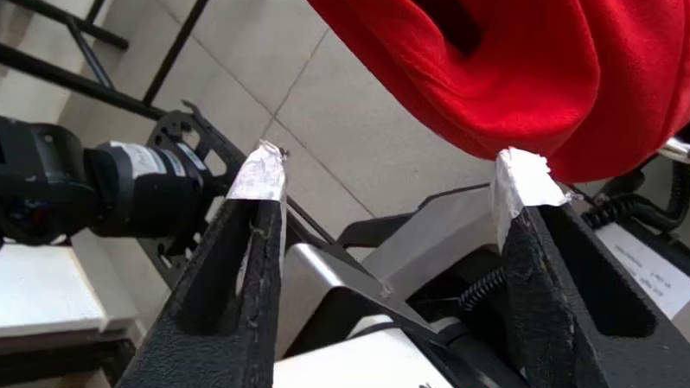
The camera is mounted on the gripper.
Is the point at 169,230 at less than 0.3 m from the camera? Nope
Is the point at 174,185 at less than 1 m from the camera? Yep
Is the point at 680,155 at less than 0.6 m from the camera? Yep
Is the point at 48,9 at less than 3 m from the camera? Yep
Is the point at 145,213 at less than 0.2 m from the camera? Nope
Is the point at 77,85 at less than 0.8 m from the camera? Nope
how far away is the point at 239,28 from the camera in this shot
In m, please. 1.284
